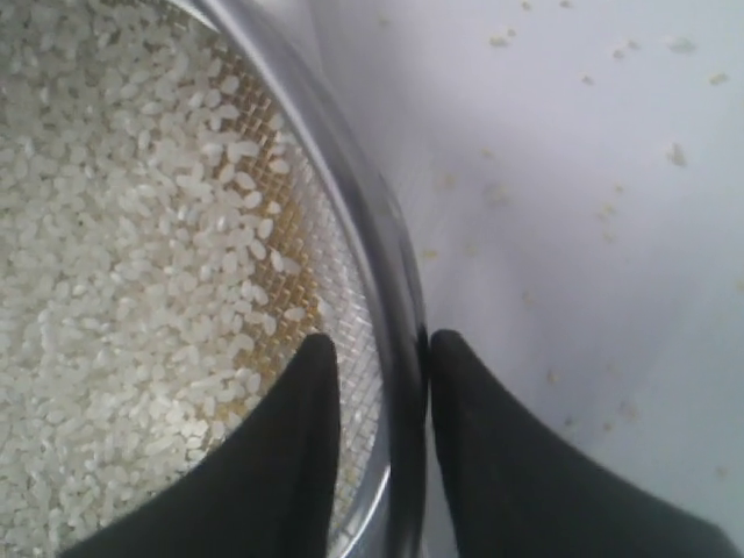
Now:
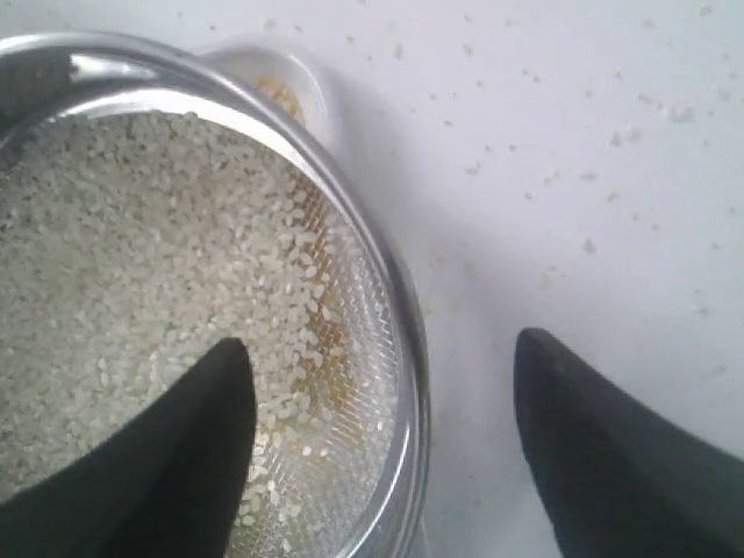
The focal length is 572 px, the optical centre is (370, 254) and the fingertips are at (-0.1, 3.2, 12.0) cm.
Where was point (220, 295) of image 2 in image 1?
[123, 234]
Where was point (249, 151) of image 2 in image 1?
[148, 13]
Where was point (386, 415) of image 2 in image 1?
[367, 403]
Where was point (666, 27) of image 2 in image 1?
out of view
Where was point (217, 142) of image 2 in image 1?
[101, 2]
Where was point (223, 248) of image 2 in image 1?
[123, 164]
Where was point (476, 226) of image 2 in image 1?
[503, 127]
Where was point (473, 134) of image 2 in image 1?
out of view
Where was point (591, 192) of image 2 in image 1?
[685, 72]
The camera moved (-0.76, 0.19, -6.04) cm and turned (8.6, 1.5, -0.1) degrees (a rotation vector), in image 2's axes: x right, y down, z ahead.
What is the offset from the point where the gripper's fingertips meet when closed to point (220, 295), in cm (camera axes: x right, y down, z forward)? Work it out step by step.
In image 1: (123, 234)
Lens distortion: small
Without the rotation = (123, 234) rotated by (-8.6, -1.5, 0.1) degrees = (103, 320)
Disparity in x = 103 − 220 = -117 px
Pixels from centre = 103 − 370 = -267 px
Depth = (focal length × move right − pixels from centre × move ahead) / disparity = (572 × (-0.76) − (-267) × (-6.04)) / (-117) = (-434.72 − 1612.68) / (-117) = -2047.4 / (-117) = 17.5 cm
Right of the camera = (x − centre x) × depth / focal length = (220 − 370) × 17.5 / 572 = -4.6 cm
Down from the camera = (y − centre y) × depth / focal length = (295 − 254) × 17.5 / 572 = 1.3 cm
Offset = (right, down, depth) − fingertips = (-4.6, 1.3, 17.5) − (-0.1, 3.2, 12.0) = (-4.5, -1.9, 5.5) cm
Between the fingers? no
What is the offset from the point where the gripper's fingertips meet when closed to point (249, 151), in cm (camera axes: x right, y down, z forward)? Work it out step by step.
In image 1: (148, 13)
Lens distortion: small
Without the rotation = (148, 13) rotated by (-8.6, -1.5, 0.1) degrees = (142, 106)
Disparity in x = 142 − 249 = -107 px
Pixels from centre = 142 − 370 = -228 px
Depth = (focal length × move right − pixels from centre × move ahead) / disparity = (572 × (-0.76) − (-228) × (-6.04)) / (-107) = (-434.72 − 1377.12) / (-107) = -1811.84 / (-107) = 16.9 cm
Right of the camera = (x − centre x) × depth / focal length = (249 − 370) × 16.9 / 572 = -3.6 cm
Down from the camera = (y − centre y) × depth / focal length = (151 − 254) × 16.9 / 572 = -3.0 cm
Offset = (right, down, depth) − fingertips = (-3.6, -3.0, 16.9) − (-0.1, 3.2, 12.0) = (-3.5, -6.2, 4.9) cm
Between the fingers? no
